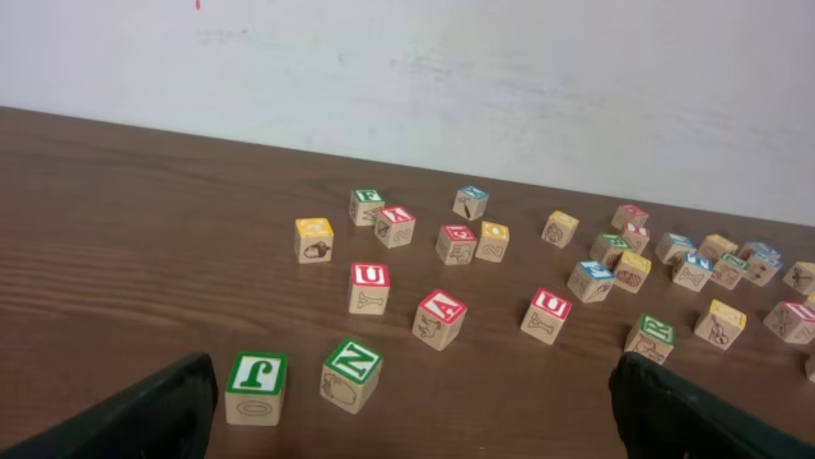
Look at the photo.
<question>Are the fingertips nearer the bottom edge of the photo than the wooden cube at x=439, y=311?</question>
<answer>yes</answer>
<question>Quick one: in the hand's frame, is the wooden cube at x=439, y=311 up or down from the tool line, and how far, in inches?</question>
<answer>4.9 inches down</answer>
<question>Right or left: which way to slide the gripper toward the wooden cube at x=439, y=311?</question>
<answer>right</answer>
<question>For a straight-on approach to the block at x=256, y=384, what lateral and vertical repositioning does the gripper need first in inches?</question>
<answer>3.4 inches left, then 4.3 inches down</answer>
